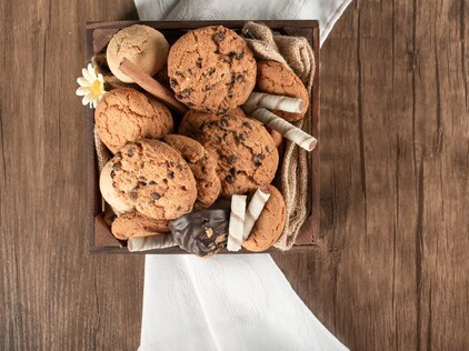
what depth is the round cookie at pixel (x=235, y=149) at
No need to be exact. 28 inches.
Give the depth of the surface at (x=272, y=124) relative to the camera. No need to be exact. 29 inches.
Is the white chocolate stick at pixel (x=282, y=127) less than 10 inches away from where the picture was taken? No.
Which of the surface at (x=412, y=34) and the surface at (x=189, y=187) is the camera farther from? The surface at (x=412, y=34).
